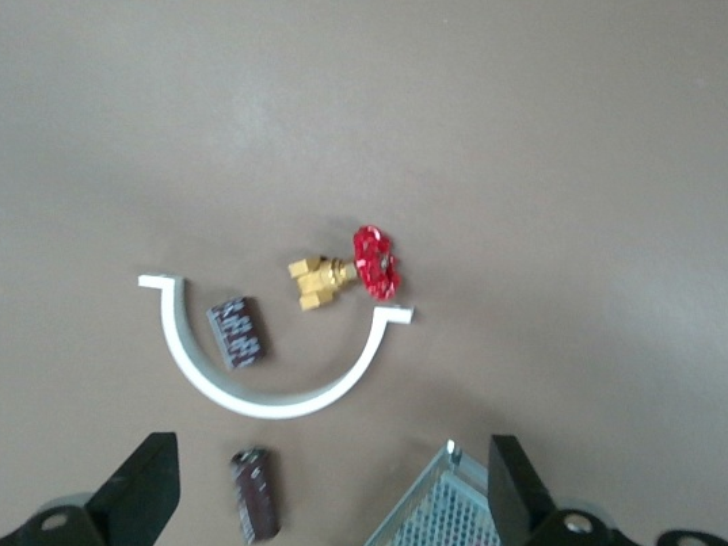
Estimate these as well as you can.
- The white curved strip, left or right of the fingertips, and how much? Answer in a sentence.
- Seen from the wrist camera, the white curved strip is offset from the fingertips by 10.3 centimeters left.
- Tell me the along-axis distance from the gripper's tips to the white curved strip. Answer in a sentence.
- The forward offset of the white curved strip from the gripper's fingertips along the tool axis is 22.0 centimeters.
